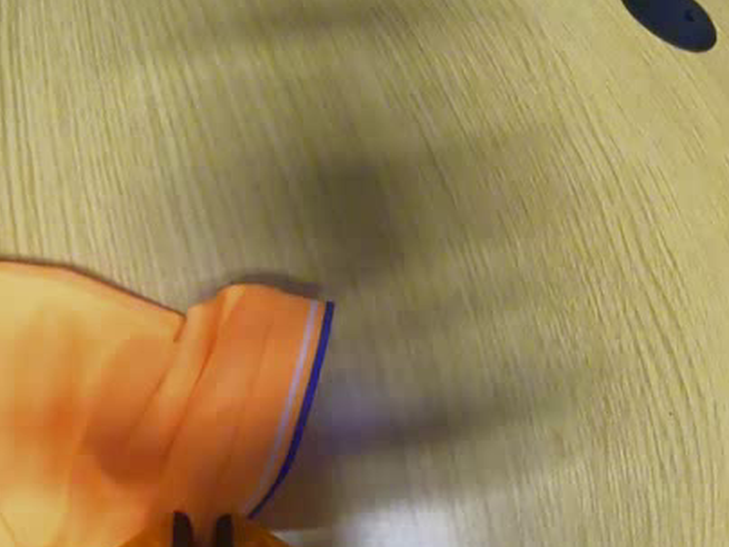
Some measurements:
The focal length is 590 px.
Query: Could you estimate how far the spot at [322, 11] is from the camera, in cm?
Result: 22
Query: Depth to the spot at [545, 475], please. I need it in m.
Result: 0.17
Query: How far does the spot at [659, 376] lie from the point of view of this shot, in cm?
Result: 19
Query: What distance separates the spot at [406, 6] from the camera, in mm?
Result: 220
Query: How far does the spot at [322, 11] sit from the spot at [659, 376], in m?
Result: 0.20
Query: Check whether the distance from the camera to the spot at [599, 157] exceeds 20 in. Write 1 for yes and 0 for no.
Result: 0
